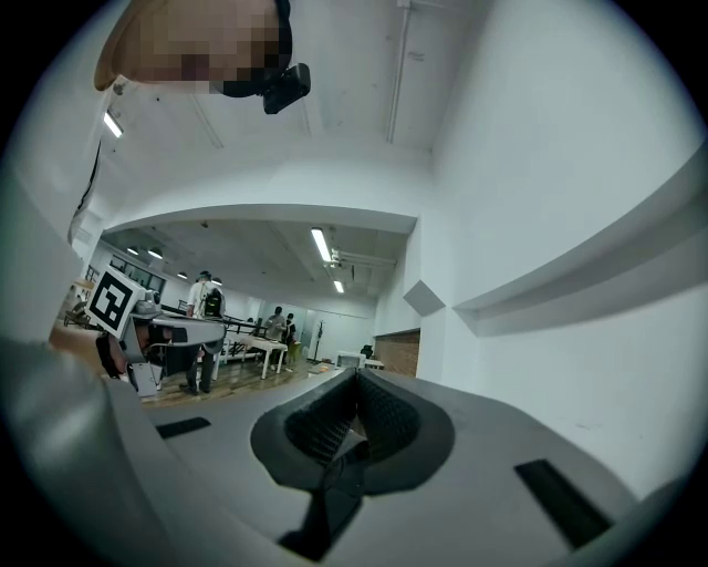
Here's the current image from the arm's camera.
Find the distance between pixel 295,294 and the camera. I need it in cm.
About 580.5 centimetres

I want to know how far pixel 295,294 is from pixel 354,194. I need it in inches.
About 199.9 inches

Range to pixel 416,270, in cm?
About 102.2 centimetres

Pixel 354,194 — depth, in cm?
About 129.9 centimetres

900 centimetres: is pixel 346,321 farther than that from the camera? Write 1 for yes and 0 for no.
0

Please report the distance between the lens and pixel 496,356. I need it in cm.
About 58.3 centimetres

